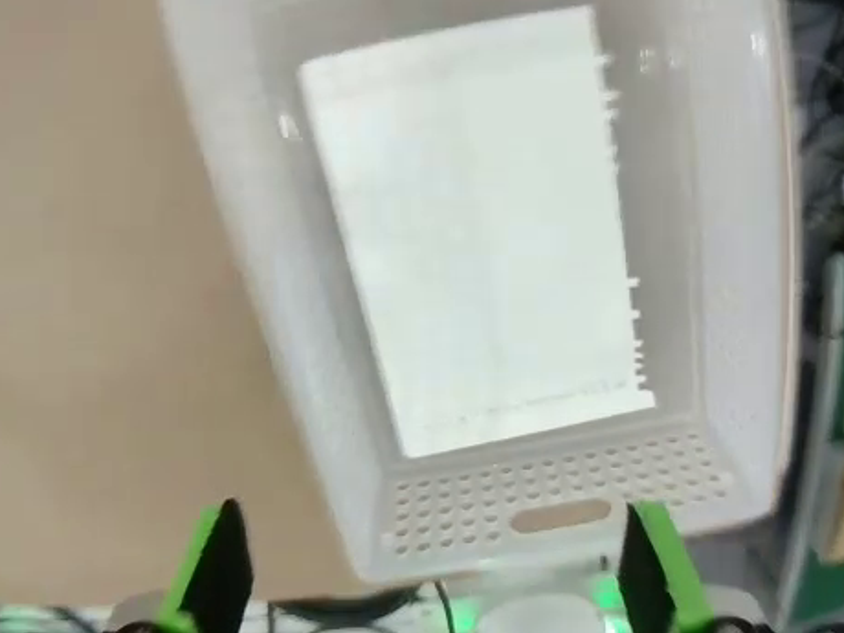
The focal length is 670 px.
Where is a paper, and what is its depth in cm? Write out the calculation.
Pixel: (463, 138)
Edges: (350, 261), (619, 204)
Size in pixels = √((619 − 350)² + (261 − 204)²) = 275 px
Physical size ≈ 13.4 cm
Distance from the camera = focal length × physical size / size in pixels = 670 × 13.4 / 275 = 32.6 cm
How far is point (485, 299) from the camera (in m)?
0.333
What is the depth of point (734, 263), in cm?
28.6
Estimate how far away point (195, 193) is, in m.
0.307
